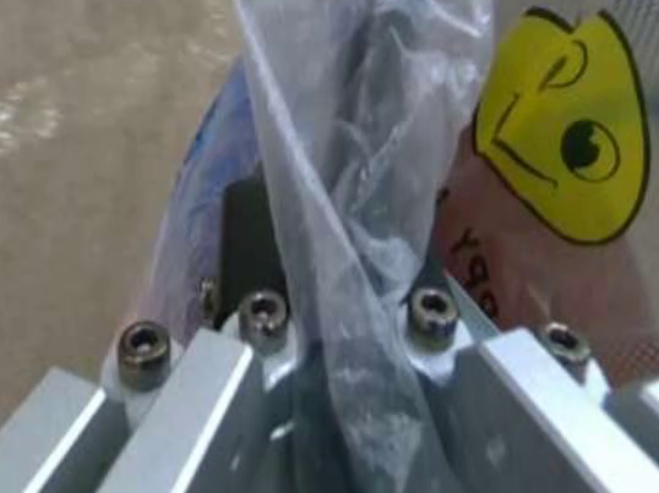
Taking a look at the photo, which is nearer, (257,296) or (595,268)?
(257,296)

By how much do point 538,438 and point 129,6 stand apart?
1.632ft

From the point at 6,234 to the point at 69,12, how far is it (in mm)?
158

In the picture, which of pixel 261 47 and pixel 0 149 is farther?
pixel 0 149

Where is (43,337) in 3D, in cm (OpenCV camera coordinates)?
(-20.0, 4.8, 40.3)

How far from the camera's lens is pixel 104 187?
448 millimetres

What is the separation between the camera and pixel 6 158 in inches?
16.66

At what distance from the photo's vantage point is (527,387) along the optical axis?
0.276 ft

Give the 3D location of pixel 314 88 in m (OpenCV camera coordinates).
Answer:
(-0.003, -0.021, 0.106)

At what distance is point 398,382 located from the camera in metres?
0.097

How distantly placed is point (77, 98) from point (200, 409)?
43.7 cm

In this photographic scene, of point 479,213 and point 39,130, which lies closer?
point 479,213

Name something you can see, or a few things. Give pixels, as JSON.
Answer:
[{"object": "clear liner bag", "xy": [401, 132]}]

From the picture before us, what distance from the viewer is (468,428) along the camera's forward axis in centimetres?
9.6

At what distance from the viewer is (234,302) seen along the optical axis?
0.105 m

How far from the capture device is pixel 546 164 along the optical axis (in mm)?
212

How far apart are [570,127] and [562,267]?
0.047 metres

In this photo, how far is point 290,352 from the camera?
97mm
